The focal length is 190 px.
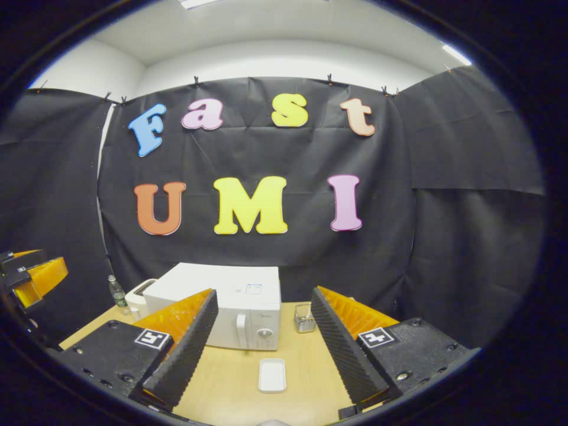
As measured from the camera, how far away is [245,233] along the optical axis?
928 millimetres

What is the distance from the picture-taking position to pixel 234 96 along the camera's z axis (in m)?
0.854

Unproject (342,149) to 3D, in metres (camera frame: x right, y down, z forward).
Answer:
(0.314, -0.375, 0.912)

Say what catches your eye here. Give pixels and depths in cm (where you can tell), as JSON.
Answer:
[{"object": "microwave oven", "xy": [237, 307], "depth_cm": 41.5}, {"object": "wooden table", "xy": [302, 378]}, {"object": "small wire basket", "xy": [304, 318]}, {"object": "small white tray", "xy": [272, 374]}, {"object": "plastic bottle", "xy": [117, 293], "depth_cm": 46.2}]

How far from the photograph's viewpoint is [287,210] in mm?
928

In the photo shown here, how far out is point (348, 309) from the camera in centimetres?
10.2

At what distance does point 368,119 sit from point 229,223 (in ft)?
3.386

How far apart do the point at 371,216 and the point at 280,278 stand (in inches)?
23.75

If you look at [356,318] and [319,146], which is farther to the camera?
[319,146]

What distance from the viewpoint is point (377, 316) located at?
87mm

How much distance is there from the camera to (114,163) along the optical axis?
0.668 metres

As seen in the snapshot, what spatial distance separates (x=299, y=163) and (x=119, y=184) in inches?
37.66

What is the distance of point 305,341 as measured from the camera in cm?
52.2

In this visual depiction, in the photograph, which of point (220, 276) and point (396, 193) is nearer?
point (220, 276)

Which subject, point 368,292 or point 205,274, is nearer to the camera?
point 205,274

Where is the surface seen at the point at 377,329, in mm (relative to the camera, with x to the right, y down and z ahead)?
(50, 65, 70)

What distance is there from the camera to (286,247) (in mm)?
932

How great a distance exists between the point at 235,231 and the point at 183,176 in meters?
0.437
